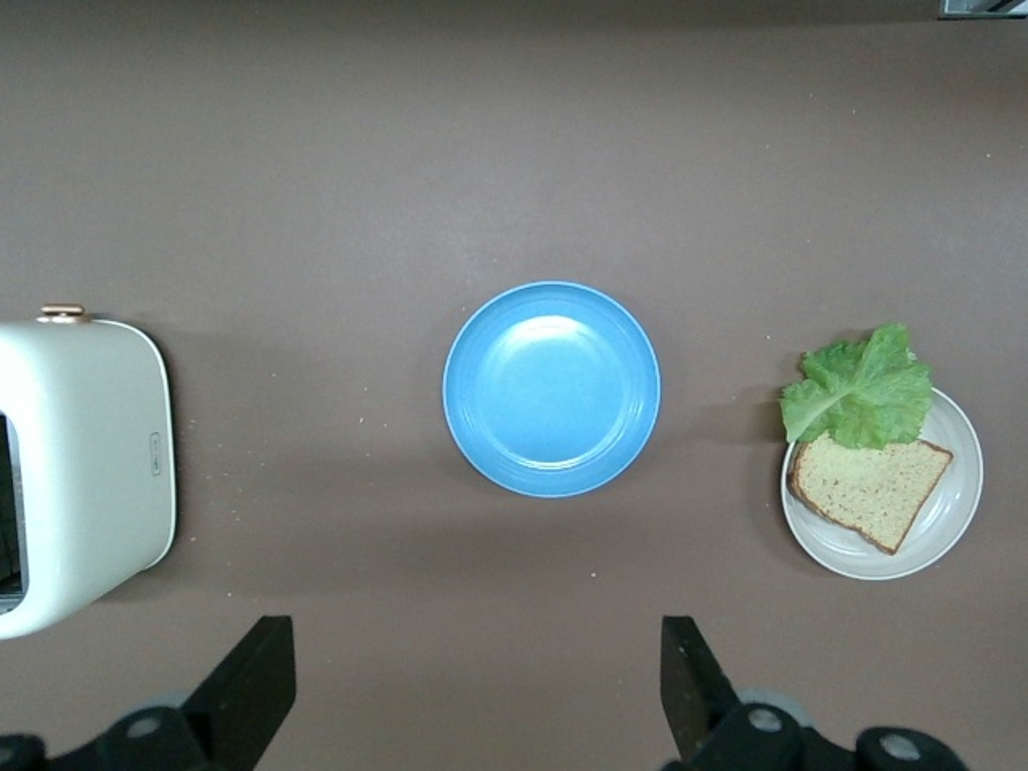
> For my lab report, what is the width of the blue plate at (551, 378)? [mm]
200 mm
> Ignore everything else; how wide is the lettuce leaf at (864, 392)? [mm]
102 mm
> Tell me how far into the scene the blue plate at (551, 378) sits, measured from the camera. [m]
0.585 m
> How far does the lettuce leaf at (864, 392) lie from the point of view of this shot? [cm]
56.6 cm
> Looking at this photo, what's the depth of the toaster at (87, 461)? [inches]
17.7 in
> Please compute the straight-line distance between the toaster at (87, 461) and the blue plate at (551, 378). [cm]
37.6 cm
